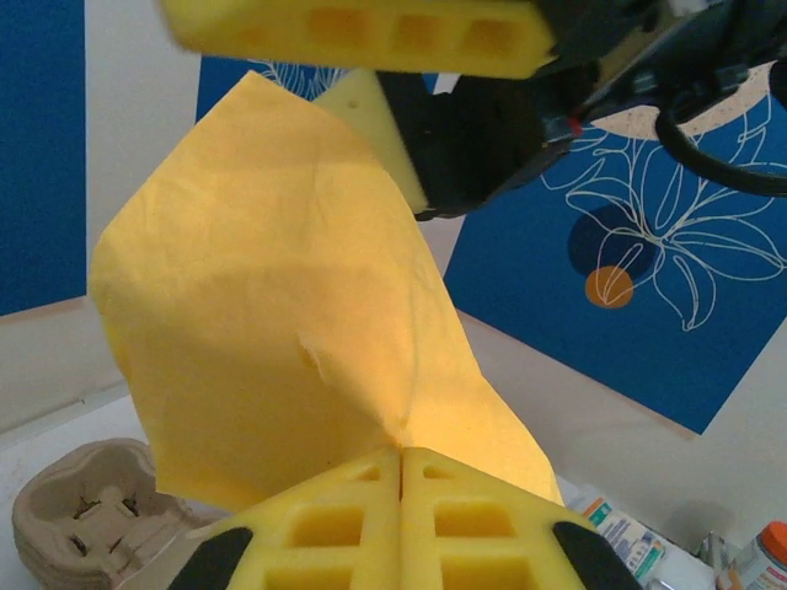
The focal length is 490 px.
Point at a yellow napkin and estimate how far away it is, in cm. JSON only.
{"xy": [288, 341], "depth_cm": 10.5}
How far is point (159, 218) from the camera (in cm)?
12.0
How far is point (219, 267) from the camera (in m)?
0.113
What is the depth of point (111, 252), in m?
0.120
